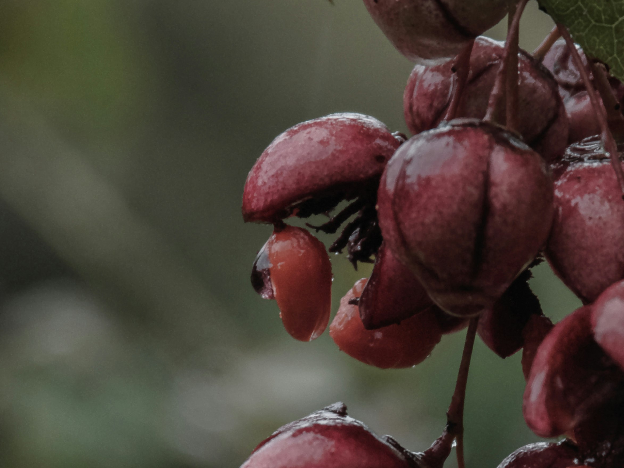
Input: Depth to the pink seed capsule @ (466,212), please.
Output: Somewhere near 11.9 cm.
Input: The hanging fruit cluster @ (582,371) is how far from the camera?
Output: Approximately 12.0 cm.
Input: How far away does the thin stem @ (613,152) sit from the point where this was shot?
Output: That's 12.4 cm.
Input: What depth does the camera see the point at (411,217) at?
Output: It's roughly 12.1 cm from the lens.
Input: Is distance camera to the point at (304,262) smaller than 6 cm? Answer yes or no.
Output: No
Input: Camera distance of the point at (315,317)?
Output: It's roughly 13.5 cm from the lens.
Input: Is it more than 20 cm from the camera to the point at (548,401)? Answer yes or no.
Output: No
